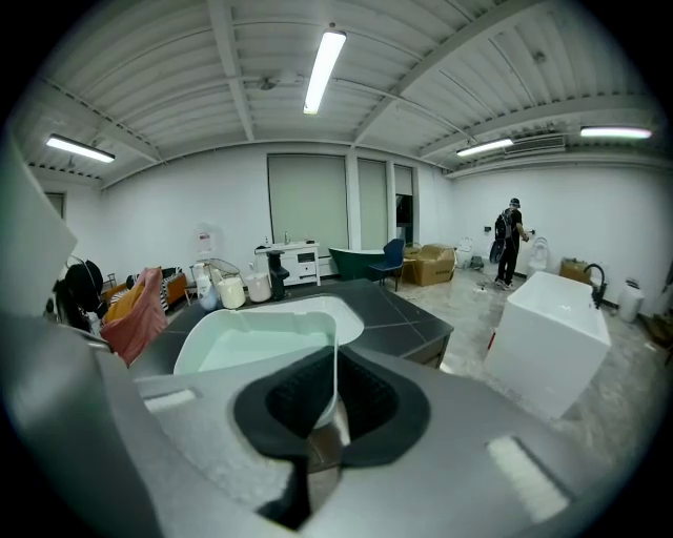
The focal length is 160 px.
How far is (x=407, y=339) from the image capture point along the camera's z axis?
12.78 inches

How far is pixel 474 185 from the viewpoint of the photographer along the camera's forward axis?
314.1 cm

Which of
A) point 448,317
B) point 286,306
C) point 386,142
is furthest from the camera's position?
point 386,142

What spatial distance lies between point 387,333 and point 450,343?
1.34 metres

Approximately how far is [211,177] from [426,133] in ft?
13.60

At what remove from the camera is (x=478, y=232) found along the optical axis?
10.837ft

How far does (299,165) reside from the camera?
2745 millimetres

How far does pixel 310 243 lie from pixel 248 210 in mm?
1285

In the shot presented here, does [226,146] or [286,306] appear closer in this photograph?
[286,306]

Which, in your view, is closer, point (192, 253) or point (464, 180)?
point (192, 253)

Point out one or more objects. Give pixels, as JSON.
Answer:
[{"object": "tub", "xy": [253, 342]}]

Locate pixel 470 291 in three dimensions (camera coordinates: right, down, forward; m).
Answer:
(2.170, 0.381, 2.140)

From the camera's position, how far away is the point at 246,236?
2.58m

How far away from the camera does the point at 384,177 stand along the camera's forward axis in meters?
3.34

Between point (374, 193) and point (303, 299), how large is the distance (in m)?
3.44

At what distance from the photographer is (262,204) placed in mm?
2571

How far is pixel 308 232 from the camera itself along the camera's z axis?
3.06 m

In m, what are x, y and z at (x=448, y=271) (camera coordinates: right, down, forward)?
(2.040, 0.061, 2.584)
